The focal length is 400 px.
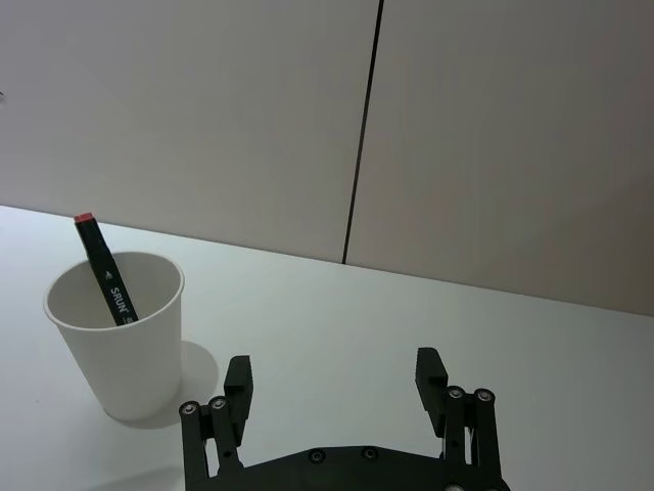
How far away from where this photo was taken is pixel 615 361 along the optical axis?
442 mm

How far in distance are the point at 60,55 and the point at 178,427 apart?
0.412 m

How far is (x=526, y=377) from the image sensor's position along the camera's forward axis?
41.0 cm

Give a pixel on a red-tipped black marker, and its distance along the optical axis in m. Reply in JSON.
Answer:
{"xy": [106, 272], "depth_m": 0.299}

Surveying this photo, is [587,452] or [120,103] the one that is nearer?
[587,452]

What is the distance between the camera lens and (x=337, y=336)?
16.92 inches

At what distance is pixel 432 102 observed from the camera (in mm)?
409

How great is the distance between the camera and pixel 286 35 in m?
0.397

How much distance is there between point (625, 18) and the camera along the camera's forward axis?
346mm

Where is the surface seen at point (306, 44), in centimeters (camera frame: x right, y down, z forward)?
(-1.8, -20.1, 39.9)

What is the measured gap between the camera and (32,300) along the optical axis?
42.4 centimetres

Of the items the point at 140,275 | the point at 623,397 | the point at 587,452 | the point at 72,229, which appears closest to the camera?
the point at 140,275

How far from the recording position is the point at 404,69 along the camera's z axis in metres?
0.396

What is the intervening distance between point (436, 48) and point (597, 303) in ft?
1.230

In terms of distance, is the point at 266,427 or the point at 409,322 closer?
the point at 266,427

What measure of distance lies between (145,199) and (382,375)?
0.372 meters

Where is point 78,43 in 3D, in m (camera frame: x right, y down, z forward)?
(-0.266, -0.218, 0.430)

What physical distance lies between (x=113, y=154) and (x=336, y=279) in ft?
1.044
